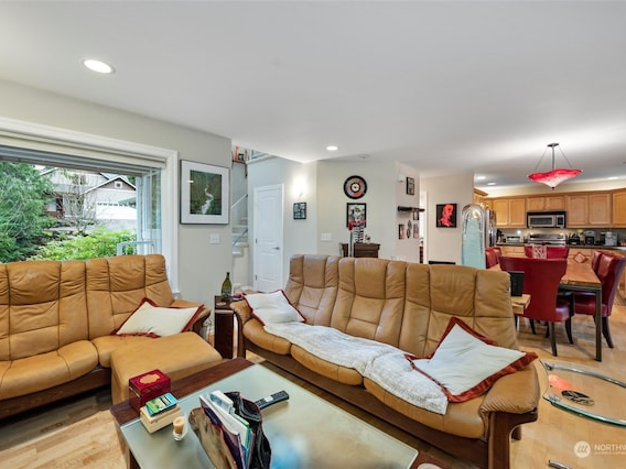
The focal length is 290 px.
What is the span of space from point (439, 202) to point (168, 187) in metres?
5.35

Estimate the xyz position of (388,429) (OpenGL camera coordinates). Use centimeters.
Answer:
(48, -124, -188)

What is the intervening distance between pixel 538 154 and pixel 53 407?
623cm

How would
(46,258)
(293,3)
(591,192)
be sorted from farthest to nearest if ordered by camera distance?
(591,192)
(46,258)
(293,3)

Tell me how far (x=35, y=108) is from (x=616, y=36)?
406cm

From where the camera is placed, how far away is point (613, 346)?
3310mm

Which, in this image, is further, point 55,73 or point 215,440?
point 55,73

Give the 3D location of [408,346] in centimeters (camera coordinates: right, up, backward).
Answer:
(69, -81, -216)

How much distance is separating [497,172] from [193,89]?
5.73 meters

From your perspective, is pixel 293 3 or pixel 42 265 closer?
pixel 293 3

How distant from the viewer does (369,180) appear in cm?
506

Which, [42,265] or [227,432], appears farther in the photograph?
[42,265]

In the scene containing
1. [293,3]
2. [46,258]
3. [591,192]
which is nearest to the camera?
[293,3]

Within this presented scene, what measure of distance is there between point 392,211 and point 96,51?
4.21 meters

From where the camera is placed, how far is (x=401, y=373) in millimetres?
1716

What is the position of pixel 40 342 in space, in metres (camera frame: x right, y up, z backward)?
(-1.97, -0.78, -2.06)

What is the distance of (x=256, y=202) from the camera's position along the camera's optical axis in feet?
19.1

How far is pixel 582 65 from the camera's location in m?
2.06

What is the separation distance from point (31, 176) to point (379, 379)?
3.36 metres

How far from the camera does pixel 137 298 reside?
261 centimetres

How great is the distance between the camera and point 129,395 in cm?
163

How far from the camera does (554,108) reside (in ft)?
9.10

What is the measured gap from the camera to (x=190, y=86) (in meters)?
2.32
